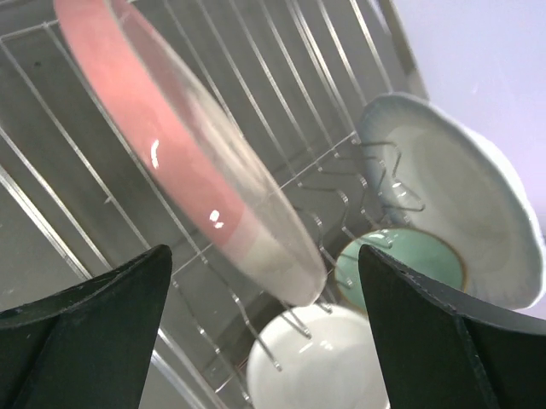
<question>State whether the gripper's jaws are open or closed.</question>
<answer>open</answer>
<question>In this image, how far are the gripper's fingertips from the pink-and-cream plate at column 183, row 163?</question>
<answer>61 millimeters.</answer>
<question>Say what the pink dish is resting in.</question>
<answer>The pink dish is resting in a metal wire rack.</answer>
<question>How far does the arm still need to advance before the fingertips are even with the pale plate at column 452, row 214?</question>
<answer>109 millimeters.</answer>
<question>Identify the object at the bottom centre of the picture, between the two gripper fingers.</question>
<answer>It is a round white dish, such as a bowl or cup.</answer>
